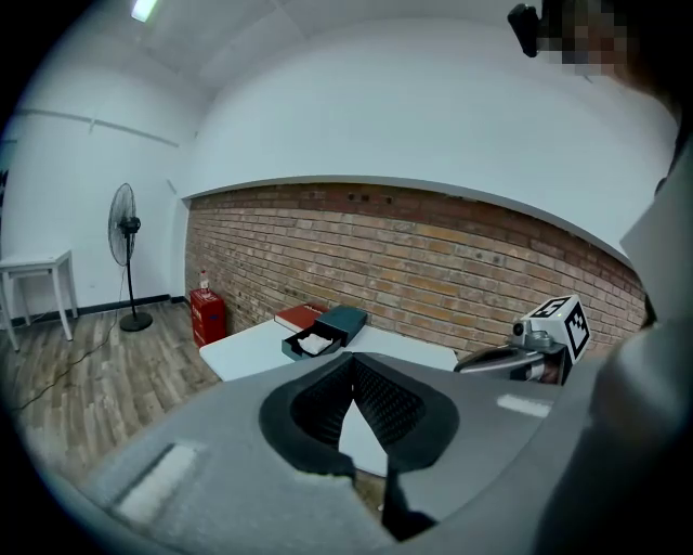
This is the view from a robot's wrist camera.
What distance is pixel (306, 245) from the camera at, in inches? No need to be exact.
36 inches
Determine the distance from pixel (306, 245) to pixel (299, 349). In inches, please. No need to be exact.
23 inches
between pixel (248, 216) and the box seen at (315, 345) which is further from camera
Pixel (248, 216)
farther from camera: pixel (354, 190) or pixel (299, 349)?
Pixel (354, 190)
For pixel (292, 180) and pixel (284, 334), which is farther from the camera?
Pixel (292, 180)
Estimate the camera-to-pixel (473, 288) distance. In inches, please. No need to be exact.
24 inches
